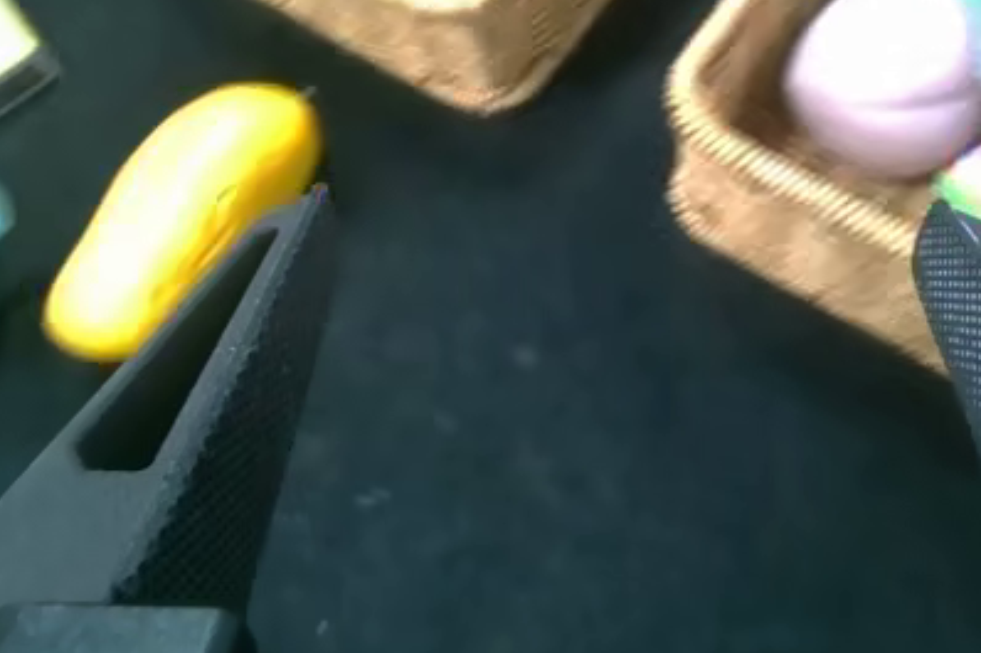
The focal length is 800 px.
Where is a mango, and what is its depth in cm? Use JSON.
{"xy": [176, 215], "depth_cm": 28.1}
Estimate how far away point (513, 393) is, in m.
0.283
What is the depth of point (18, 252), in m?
0.336
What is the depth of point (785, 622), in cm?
24.3
